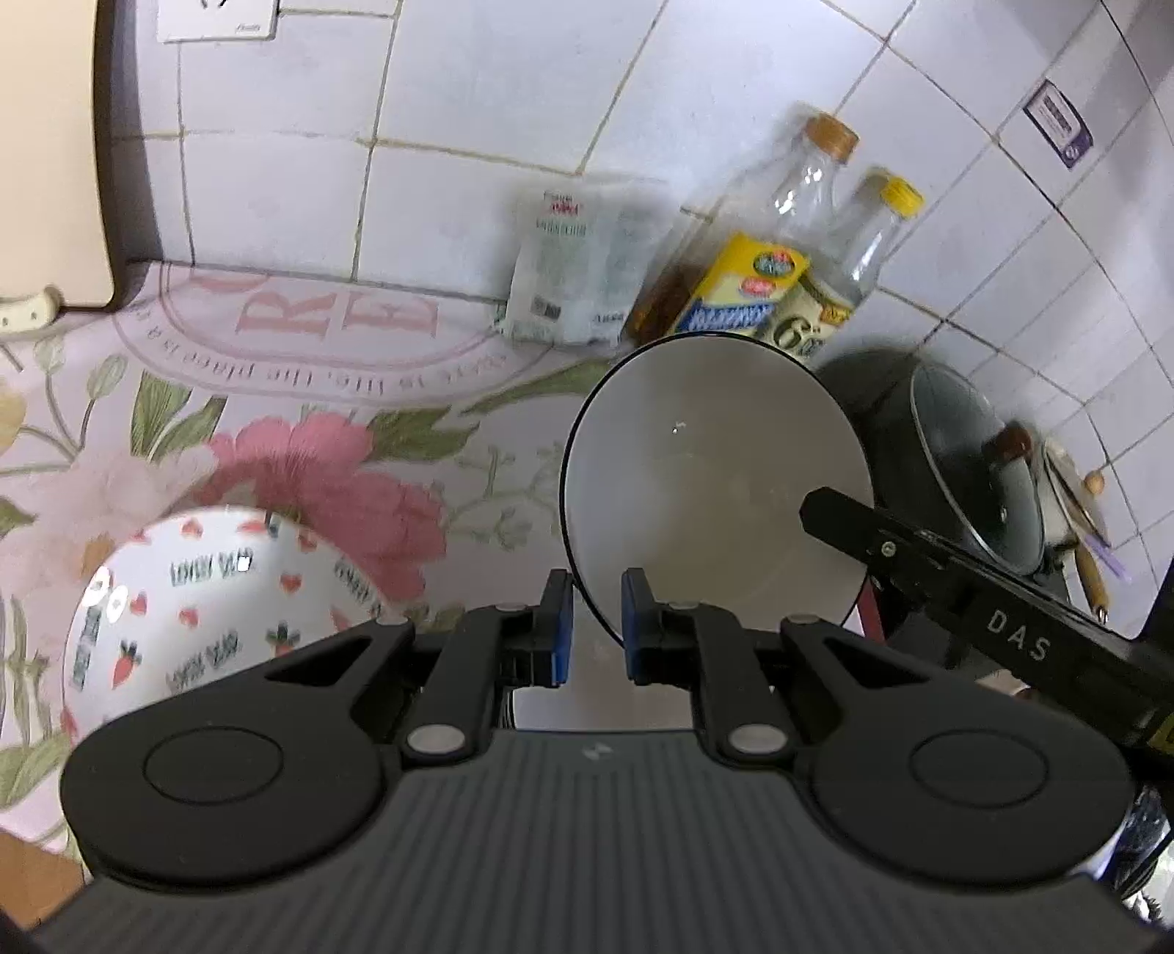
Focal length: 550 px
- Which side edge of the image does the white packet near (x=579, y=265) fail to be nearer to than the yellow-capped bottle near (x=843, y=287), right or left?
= right
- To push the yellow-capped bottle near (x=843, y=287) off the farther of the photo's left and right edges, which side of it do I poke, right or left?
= right
